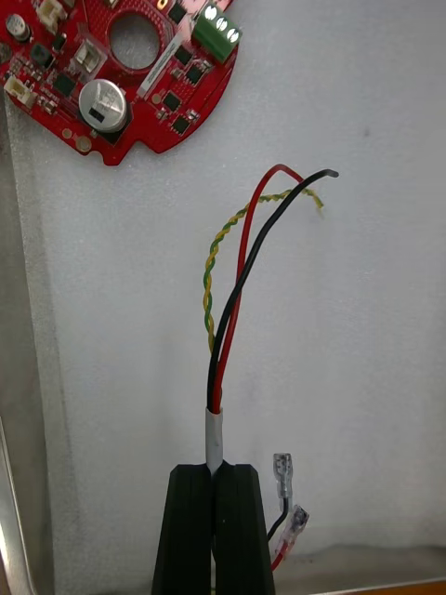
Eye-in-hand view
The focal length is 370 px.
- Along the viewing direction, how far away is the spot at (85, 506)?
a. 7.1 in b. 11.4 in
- a.
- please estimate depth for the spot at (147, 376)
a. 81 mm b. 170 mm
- b.
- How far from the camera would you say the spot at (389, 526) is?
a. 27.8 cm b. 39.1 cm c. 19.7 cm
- c.
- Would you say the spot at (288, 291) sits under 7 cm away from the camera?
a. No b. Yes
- a.
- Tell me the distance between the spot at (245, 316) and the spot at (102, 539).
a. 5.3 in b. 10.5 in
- a.
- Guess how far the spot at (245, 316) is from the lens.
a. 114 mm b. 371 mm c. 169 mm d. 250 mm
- c.
